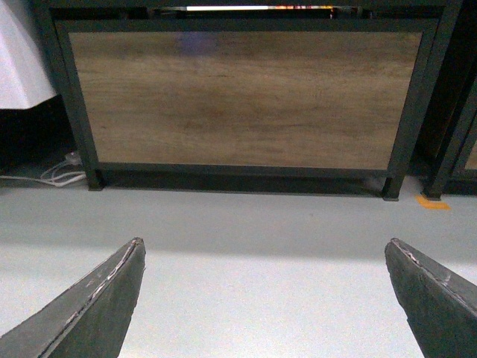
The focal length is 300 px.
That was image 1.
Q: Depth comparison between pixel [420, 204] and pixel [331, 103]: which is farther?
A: Pixel [420, 204]
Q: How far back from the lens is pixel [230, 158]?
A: 98.0 centimeters
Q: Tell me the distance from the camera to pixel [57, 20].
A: 80.1 centimeters
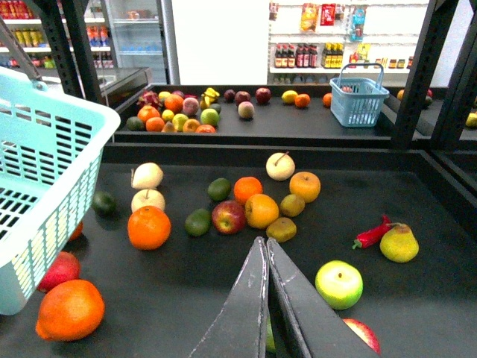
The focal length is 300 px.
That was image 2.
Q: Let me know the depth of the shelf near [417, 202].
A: 84.1 centimeters
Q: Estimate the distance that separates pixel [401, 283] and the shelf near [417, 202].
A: 33.6 centimeters
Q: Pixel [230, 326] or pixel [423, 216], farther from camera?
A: Pixel [423, 216]
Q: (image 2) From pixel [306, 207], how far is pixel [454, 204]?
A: 39.1 centimeters
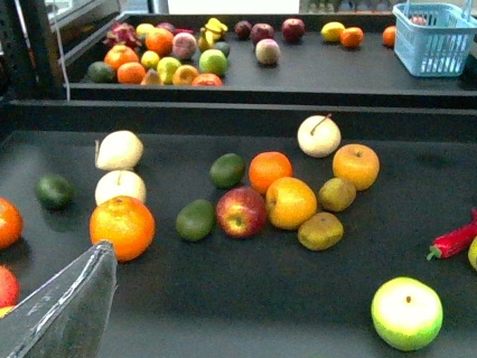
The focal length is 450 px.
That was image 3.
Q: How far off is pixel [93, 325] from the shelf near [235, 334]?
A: 52.1 centimeters
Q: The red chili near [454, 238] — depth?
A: 67.9 centimeters
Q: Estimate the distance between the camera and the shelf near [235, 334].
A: 58.3 centimeters
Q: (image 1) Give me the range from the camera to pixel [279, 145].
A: 94.2 centimeters
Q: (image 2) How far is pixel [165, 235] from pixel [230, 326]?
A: 63.6 centimeters
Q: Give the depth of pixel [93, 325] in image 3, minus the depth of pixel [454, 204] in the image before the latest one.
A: -69.3 centimeters
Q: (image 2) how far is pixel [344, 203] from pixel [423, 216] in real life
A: 20.5 centimeters
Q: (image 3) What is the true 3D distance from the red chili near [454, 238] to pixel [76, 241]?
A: 60.1 centimeters
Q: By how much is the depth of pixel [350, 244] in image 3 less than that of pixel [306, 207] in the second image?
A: 10.8 centimeters
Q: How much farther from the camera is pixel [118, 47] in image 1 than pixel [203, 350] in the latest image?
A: 25.5 centimeters
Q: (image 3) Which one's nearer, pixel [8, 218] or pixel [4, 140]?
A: Pixel [8, 218]
